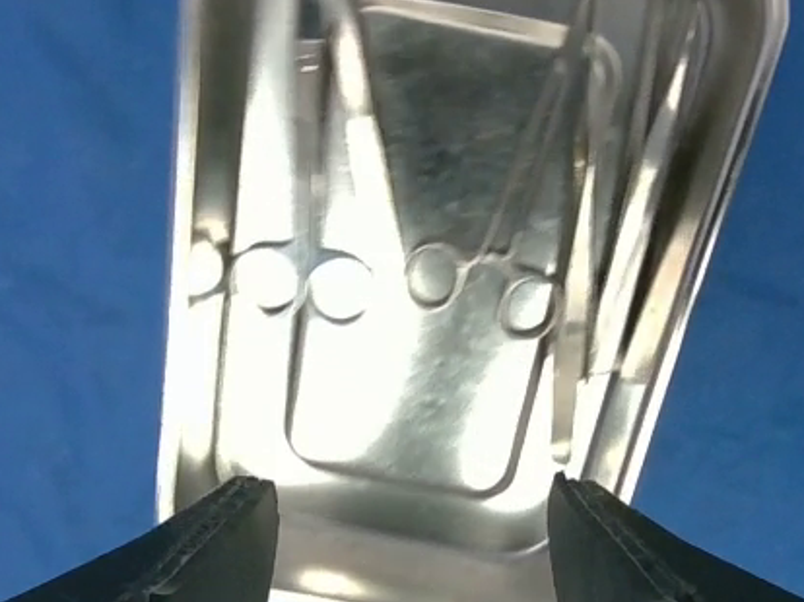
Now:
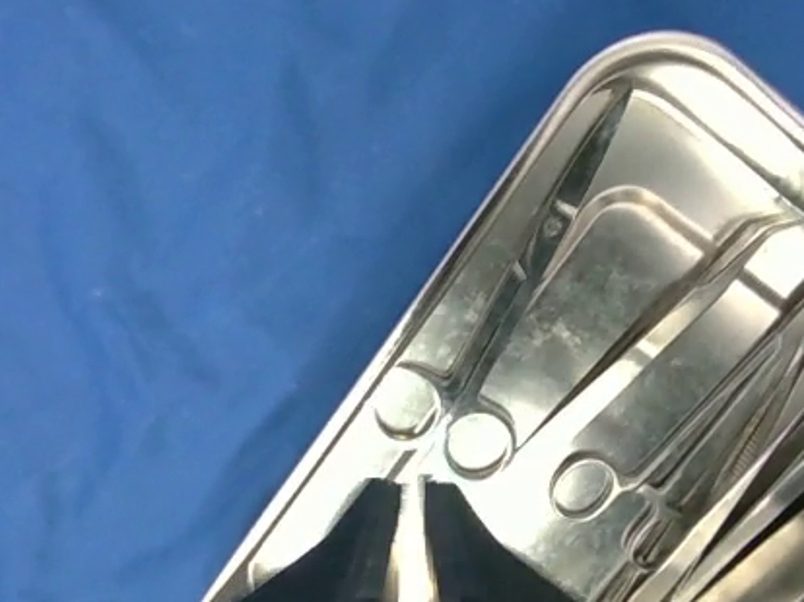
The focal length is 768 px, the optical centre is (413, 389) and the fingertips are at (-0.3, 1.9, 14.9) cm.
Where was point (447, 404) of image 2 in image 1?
[298, 264]
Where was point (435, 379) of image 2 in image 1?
[285, 248]
